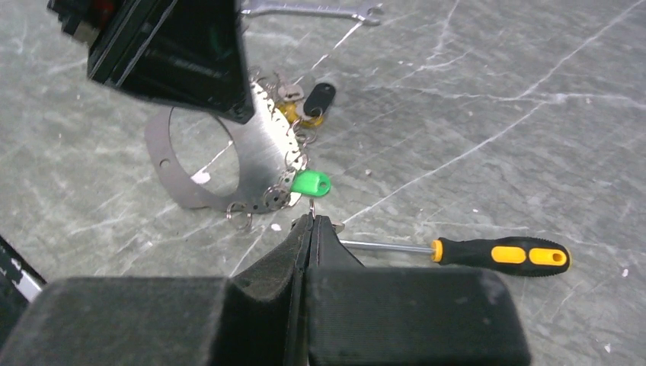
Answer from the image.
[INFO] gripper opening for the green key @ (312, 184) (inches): 0.9
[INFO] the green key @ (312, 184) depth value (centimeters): 28.4
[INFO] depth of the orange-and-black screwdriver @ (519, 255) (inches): 9.6
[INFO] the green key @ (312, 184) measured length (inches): 1.3
